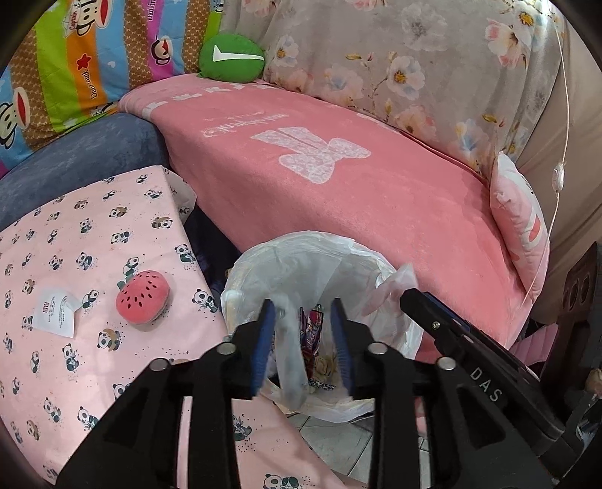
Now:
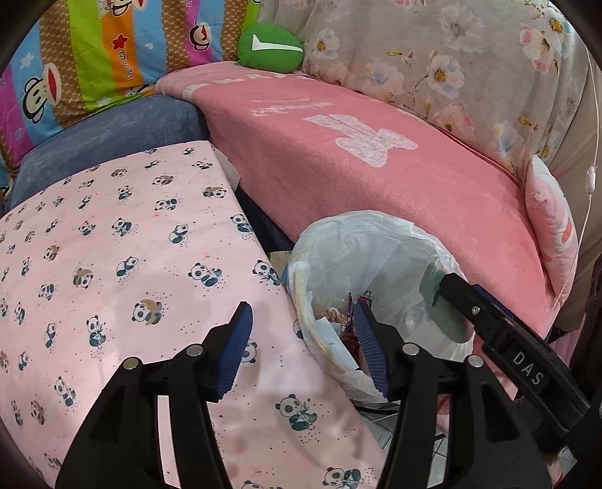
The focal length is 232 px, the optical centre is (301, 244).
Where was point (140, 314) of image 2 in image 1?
[103, 342]
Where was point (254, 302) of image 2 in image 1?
[194, 329]
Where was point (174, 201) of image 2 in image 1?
[127, 234]
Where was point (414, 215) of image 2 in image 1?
[355, 232]
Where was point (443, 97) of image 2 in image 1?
[403, 99]
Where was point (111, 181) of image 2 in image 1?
[74, 213]
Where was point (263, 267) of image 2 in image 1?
[202, 296]
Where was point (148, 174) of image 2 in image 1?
[105, 206]
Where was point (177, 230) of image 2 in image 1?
[129, 263]
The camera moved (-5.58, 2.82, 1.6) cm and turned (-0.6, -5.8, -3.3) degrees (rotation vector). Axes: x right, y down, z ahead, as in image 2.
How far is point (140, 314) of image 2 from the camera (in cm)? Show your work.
Same point in image 1: (103, 342)
Lens distortion: too large to triangulate
Estimated depth ≈ 18.6 cm
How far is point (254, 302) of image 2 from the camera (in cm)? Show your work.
Same point in image 1: (194, 329)
Lens distortion: too large to triangulate
Estimated depth ≈ 22.6 cm
